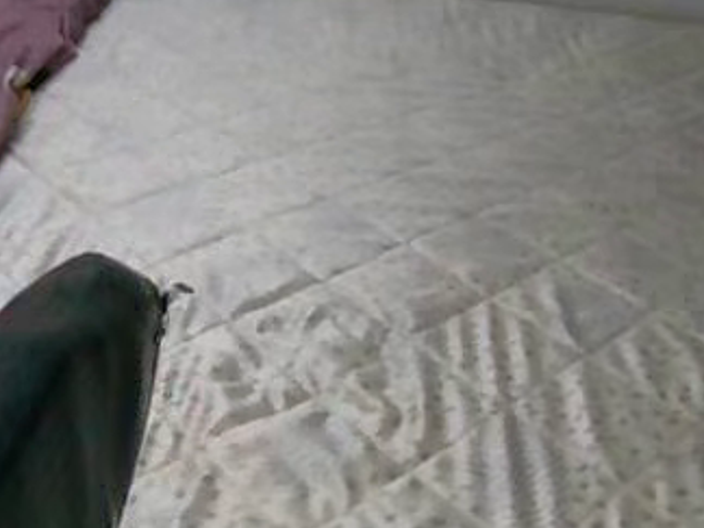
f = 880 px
- estimated 3D distance, pixel (670,485) to pixel (133,72): 74 cm
- pixel (27,416) to pixel (88,394) straight line: 1 cm
- pixel (88,394) camera range: 8 cm
